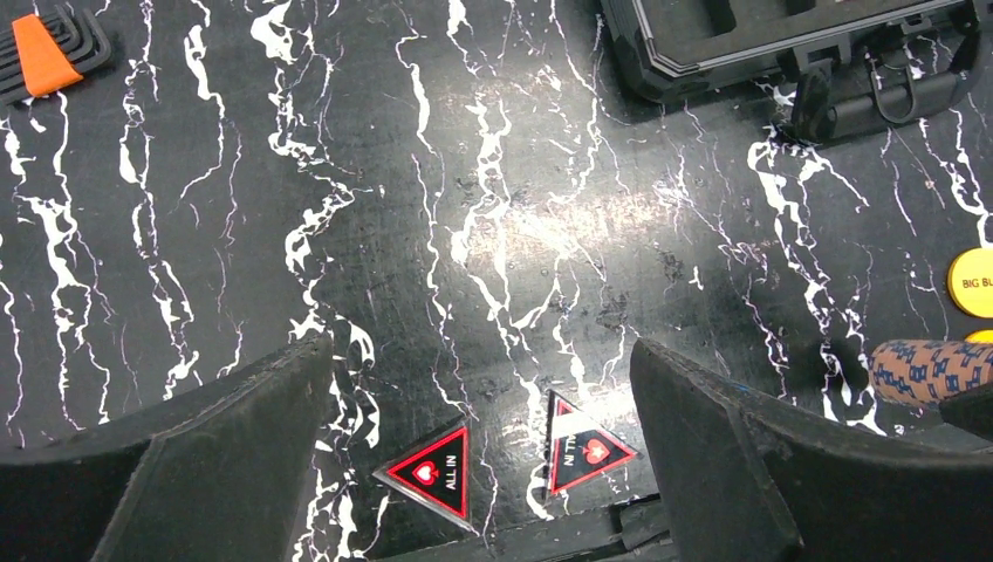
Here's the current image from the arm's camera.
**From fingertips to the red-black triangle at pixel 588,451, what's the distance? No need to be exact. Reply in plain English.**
My estimate: 204 millimeters.

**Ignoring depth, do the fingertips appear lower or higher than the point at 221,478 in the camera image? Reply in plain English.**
In the camera image, the fingertips appear higher than the point at 221,478.

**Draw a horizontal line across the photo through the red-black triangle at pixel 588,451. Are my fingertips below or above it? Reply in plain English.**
In the photo, the fingertips are above the red-black triangle at pixel 588,451.

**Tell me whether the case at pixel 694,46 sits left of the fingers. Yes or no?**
no

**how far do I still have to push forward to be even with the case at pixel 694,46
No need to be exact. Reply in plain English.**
218 millimeters ahead.

